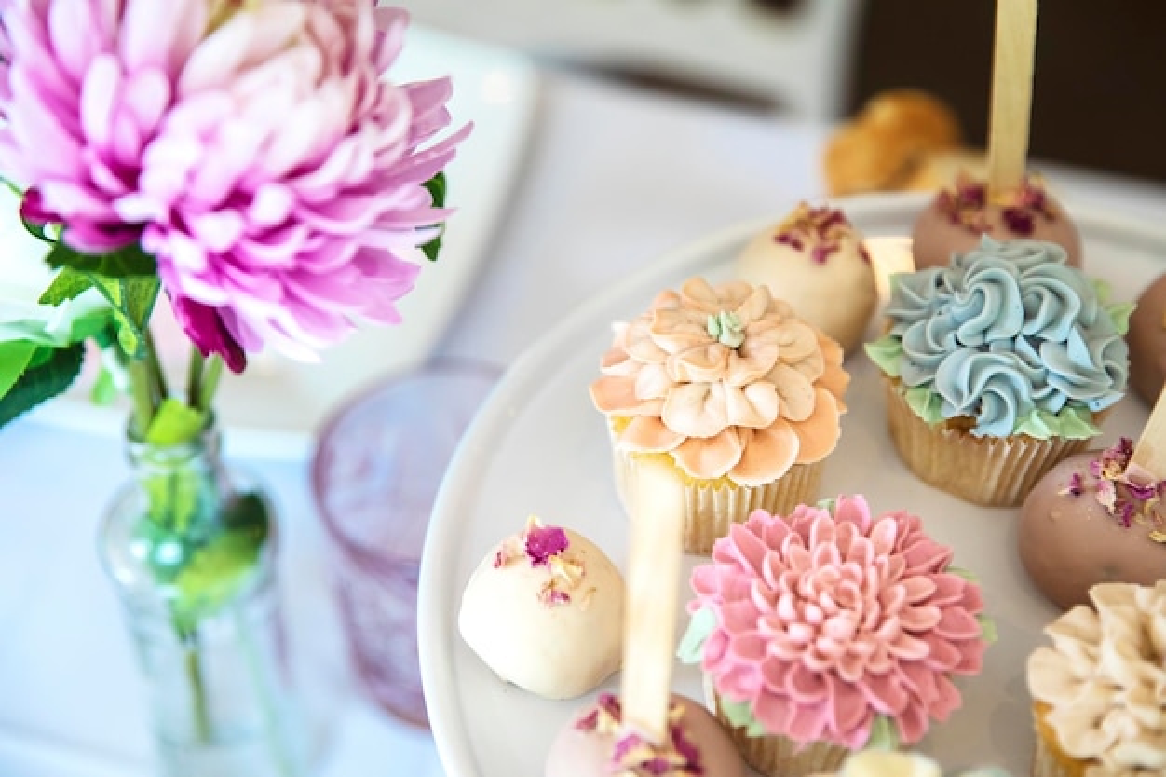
(1) Depth estimate for the purple drinking glass, please. Tell me briefly.
Solution: The purple drinking glass sits about 25.6 inches away.
(2) Looking at this picture, how long is the gold foil cupcake liner at pixel (721, 498)? Tell me briefly.
Solution: Best guess, 1.8 inches.
(3) how wide is the cupcake at pixel (721, 403), more than 3 inches?
Solution: Nope.
(4) I'd like the distance from the camera to the cupcake at pixel (721, 403). Tell me briefly.
Solution: Its depth is about 18.4 inches.
(5) Planning a pinch grasp: is the cream colored pastry at pixel (546, 612) narrower than the 3 inches finger gap?
Solution: Yep.
